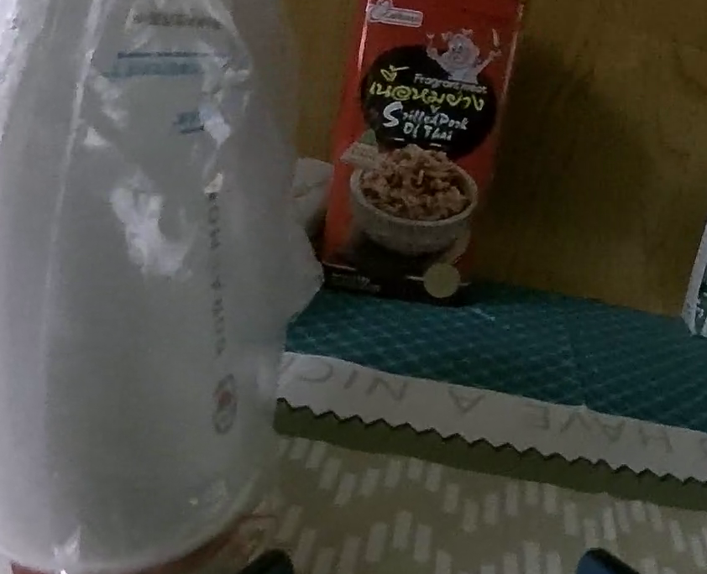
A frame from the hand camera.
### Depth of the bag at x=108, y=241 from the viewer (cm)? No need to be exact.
It's about 10 cm away.

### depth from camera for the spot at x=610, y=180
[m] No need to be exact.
Roughly 0.43 m from the viewpoint.

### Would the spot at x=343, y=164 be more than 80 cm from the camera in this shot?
Nope.

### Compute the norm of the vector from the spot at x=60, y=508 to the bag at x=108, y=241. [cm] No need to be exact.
Estimated: 5 cm.

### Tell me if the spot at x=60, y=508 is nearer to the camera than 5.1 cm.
Nope.

